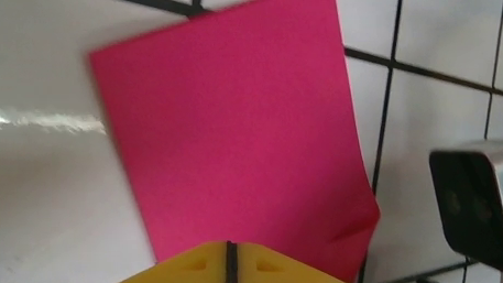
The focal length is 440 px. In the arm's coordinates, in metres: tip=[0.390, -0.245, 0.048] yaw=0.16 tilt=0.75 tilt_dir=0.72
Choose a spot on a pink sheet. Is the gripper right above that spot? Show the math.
Pink sheet: at (229, 102)
Going straight down, the gripper lands at: (148, 216)
Error right in the image: about 0.028 m
Error up in the image: about 0.031 m
Image right, in the arm's axes = (cos(yaw), sin(yaw)) = (cos(0.16), sin(0.16)) = (0.987, 0.159)
Image up, in the arm's axes = (-sin(yaw), cos(yaw)) = (-0.159, 0.987)
Move = error right * image right + error up * image up = 0.028 * (0.987, 0.159) + 0.031 * (-0.159, 0.987) = (0.023, 0.035) m
Target = tip + move = (0.390, -0.245) + (0.023, 0.035) = (0.413, -0.210) m
Distance to move = sqrt(0.023^2 + 0.035^2) = 0.042 m
Lined up (within 0.02 m)? 0.042 >= 0.02, so no
